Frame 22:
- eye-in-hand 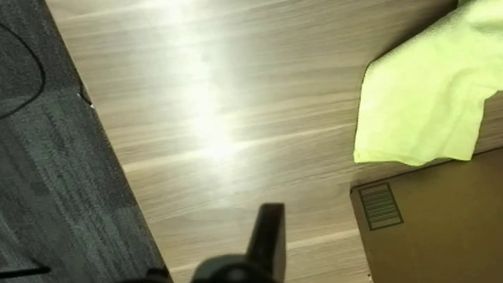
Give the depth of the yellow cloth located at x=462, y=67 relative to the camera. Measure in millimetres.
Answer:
516 millimetres
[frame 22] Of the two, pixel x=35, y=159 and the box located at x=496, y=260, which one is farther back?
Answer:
Pixel x=35, y=159
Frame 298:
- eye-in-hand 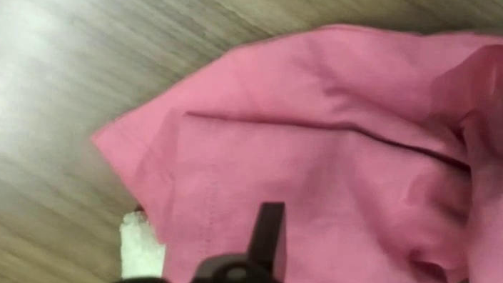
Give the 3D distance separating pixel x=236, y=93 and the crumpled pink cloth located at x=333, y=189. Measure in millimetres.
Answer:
59 millimetres
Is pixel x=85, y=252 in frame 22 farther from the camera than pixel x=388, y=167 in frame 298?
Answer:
Yes
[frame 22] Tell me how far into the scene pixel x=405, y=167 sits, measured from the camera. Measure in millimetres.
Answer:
619 millimetres
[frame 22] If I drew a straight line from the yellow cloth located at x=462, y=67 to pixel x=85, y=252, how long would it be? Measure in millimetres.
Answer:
1444 millimetres
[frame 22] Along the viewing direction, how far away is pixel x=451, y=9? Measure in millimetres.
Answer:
518 millimetres
